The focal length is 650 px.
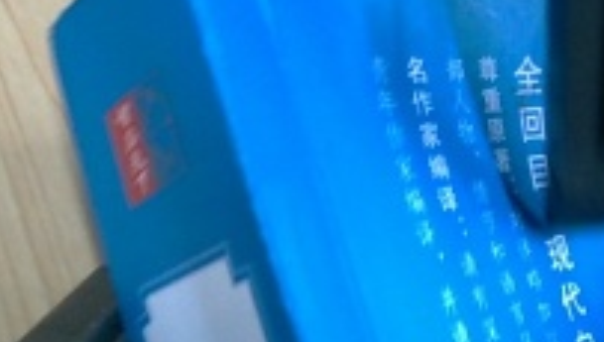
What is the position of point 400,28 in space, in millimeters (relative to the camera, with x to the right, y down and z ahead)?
(12, -17, 76)

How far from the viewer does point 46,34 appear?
121 mm

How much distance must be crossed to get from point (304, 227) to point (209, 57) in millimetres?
18

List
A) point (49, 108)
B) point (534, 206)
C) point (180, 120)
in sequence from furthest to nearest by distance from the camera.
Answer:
1. point (49, 108)
2. point (534, 206)
3. point (180, 120)

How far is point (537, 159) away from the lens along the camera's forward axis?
85 mm

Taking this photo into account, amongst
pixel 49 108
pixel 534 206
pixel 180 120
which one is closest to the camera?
pixel 180 120

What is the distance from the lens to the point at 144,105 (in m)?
0.064

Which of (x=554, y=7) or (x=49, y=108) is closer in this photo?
(x=554, y=7)

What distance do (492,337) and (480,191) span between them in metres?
0.018

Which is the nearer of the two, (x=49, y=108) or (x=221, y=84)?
(x=221, y=84)

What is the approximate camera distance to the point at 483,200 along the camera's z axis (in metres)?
0.077

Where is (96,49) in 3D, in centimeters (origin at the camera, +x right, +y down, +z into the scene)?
(-2.0, -1.2, 6.9)

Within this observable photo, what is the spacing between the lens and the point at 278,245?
62mm

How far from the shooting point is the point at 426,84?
7.7cm

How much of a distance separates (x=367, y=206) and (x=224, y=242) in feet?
0.052

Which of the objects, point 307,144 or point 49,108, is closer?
point 307,144

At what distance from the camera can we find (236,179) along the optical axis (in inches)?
2.50

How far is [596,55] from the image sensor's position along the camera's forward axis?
0.063 meters

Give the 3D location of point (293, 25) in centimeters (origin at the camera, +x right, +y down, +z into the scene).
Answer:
(-0.1, -1.5, 6.9)

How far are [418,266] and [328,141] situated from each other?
17 mm

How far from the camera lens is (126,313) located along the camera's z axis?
7.0 centimetres
